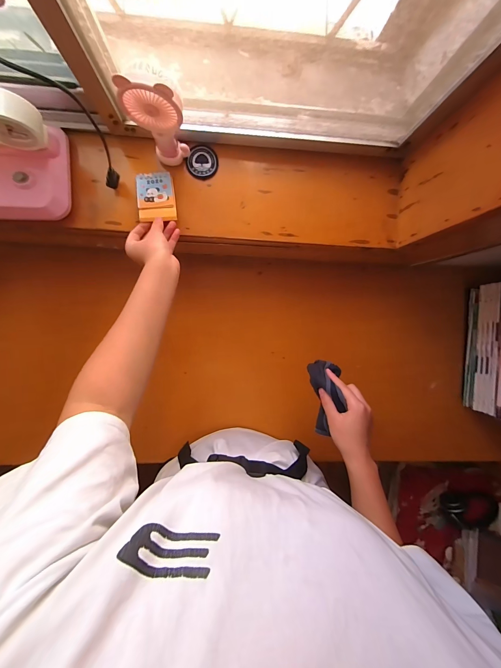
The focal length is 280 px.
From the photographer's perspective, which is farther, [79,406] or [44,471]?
[79,406]

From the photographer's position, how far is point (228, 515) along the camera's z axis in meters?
0.243

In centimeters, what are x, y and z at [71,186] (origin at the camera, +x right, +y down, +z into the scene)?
(-32.2, -26.6, 49.6)

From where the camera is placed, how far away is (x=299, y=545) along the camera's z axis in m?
0.244

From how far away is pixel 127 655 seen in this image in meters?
0.147

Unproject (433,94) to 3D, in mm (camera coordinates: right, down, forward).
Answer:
(302, -395, 453)

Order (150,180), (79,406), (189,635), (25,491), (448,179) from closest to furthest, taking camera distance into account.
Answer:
(189,635), (25,491), (79,406), (448,179), (150,180)

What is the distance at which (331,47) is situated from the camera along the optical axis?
0.548m

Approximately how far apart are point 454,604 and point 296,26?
3.074 feet

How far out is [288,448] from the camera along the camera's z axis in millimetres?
489

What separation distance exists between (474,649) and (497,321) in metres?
0.600

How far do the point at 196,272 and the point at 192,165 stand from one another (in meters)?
0.208

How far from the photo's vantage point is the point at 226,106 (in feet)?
1.655

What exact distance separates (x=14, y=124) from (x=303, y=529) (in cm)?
63.1

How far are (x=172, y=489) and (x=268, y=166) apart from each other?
0.537 m

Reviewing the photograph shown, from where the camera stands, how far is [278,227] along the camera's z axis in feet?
1.718

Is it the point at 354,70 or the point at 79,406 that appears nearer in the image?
the point at 79,406

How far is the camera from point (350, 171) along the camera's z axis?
533 mm

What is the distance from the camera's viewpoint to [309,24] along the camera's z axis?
0.515 metres

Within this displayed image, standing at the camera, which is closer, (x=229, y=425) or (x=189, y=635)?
(x=189, y=635)

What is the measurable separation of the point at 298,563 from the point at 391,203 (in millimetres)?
595

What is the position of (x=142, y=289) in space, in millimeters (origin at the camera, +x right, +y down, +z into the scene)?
(-151, -62, 386)

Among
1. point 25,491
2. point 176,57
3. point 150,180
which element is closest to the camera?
point 25,491
